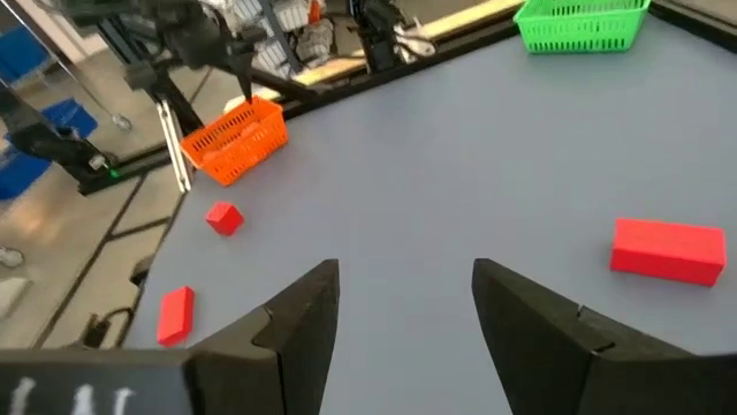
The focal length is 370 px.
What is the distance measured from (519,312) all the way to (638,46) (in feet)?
1.727

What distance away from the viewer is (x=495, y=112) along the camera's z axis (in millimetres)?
461

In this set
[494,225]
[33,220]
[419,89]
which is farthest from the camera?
[33,220]

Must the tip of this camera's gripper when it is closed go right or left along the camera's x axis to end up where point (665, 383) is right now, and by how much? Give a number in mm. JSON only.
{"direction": "right", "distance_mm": 25}

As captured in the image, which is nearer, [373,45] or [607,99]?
[607,99]

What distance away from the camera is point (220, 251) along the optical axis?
1.495ft

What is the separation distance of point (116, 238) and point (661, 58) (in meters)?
2.600

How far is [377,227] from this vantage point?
0.396 m

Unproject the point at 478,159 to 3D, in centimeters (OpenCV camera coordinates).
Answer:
(12.1, -5.4, 41.4)

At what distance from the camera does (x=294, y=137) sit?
1.947ft

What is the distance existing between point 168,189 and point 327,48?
4.859ft

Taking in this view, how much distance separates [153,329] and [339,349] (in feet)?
0.748

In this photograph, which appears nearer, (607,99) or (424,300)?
(424,300)

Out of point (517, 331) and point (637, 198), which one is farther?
point (637, 198)

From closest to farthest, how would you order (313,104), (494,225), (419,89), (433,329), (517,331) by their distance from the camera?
1. (517,331)
2. (433,329)
3. (494,225)
4. (419,89)
5. (313,104)

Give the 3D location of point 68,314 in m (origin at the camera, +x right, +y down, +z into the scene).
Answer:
(-1.502, 0.526, 1.840)

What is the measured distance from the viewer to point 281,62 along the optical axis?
2505 mm

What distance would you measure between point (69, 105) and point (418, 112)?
391.0 centimetres

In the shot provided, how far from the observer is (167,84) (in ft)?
1.946

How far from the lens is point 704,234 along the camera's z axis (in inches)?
9.77

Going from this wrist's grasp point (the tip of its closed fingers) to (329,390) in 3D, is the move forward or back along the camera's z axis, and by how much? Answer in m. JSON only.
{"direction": "forward", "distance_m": 0.184}

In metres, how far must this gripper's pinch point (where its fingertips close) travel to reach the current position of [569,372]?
0.053

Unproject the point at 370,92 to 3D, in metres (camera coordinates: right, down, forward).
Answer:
(0.002, -0.191, 0.614)

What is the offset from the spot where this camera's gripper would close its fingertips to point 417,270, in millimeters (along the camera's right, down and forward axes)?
(34, 38, 232)

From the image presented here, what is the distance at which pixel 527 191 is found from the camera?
1.182 feet

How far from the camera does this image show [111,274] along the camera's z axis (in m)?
1.960

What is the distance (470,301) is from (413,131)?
0.259 m
